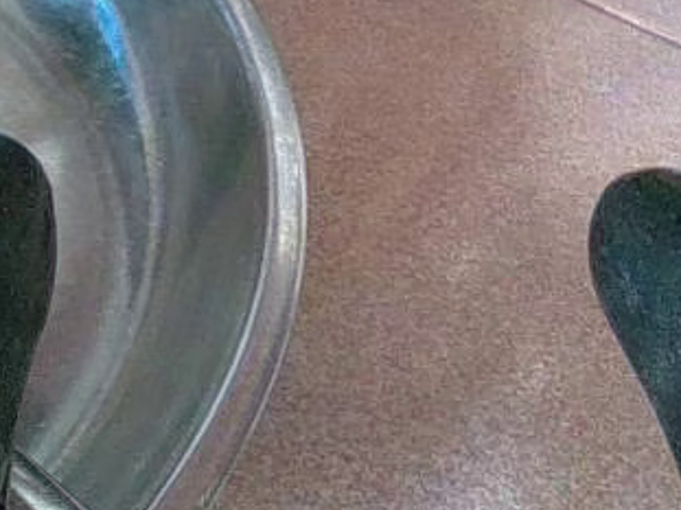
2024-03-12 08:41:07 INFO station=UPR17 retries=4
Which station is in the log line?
Station UPR17
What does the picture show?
A shiny round metal bowl or pan sits on a speckled reddish-brown surface, with dark gripper fingers at the left and right edges.
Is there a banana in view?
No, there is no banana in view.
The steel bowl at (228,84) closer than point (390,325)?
Yes.
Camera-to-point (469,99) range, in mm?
198 millimeters.
